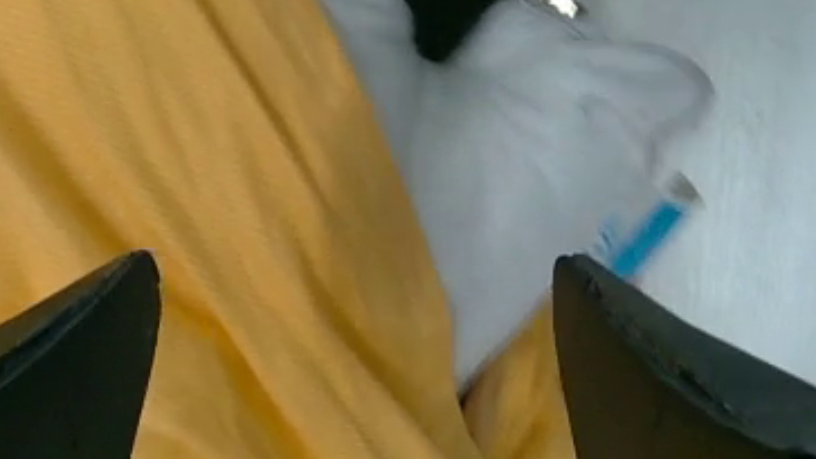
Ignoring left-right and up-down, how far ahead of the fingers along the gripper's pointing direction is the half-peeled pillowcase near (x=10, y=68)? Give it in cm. About 10.8 cm along the axis.
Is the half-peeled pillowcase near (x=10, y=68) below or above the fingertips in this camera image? In the camera image, the half-peeled pillowcase near (x=10, y=68) is above the fingertips.
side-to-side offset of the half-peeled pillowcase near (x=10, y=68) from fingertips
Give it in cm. Estimate: 11.0 cm to the left.
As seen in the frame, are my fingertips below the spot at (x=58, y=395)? No.
